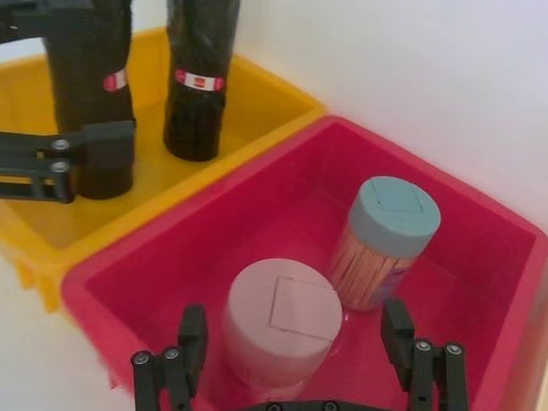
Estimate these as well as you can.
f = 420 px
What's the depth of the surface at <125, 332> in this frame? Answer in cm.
16.7
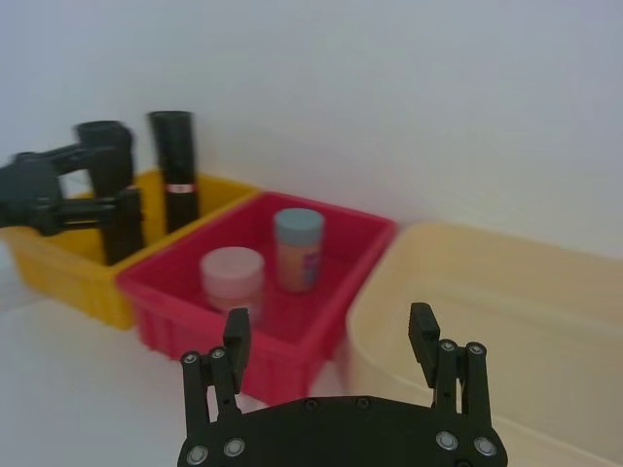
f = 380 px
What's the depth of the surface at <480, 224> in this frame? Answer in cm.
41.3
